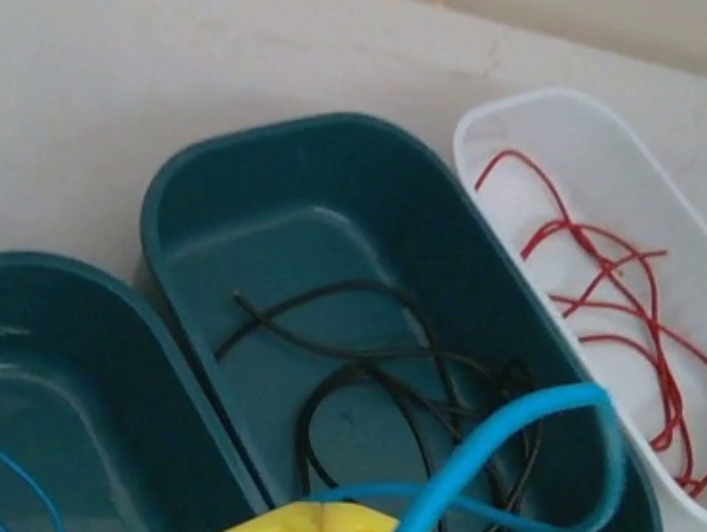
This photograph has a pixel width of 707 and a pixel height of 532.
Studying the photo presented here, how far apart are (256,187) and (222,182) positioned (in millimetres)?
26

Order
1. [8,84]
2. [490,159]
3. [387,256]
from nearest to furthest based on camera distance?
[8,84], [387,256], [490,159]

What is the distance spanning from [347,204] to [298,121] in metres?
0.07

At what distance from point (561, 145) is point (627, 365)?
0.14m

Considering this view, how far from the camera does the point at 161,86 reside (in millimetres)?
389

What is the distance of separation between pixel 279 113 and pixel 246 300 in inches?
5.14

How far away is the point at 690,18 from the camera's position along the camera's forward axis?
65.1 cm

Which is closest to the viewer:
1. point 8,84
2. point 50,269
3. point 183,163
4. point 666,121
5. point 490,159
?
point 50,269

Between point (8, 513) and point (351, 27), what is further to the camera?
point (351, 27)

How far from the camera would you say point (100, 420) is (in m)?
0.28

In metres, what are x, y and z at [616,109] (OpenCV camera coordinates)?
(0.207, -0.123, 0.602)

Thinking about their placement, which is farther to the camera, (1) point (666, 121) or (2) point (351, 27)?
(1) point (666, 121)

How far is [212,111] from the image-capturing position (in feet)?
1.31

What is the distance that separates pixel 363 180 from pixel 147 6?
161 millimetres

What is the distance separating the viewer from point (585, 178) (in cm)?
49.1

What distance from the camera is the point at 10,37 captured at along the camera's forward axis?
35.8cm

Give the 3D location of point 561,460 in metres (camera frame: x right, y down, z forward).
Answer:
(0.096, 0.090, 0.352)

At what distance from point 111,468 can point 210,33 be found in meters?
0.26

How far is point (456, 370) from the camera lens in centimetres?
38.0

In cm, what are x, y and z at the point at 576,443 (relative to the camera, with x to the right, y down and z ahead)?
(10.1, 8.0, 34.6)

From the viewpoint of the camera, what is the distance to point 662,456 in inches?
16.98

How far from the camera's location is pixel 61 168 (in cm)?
33.7

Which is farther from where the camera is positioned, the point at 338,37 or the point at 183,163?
the point at 338,37
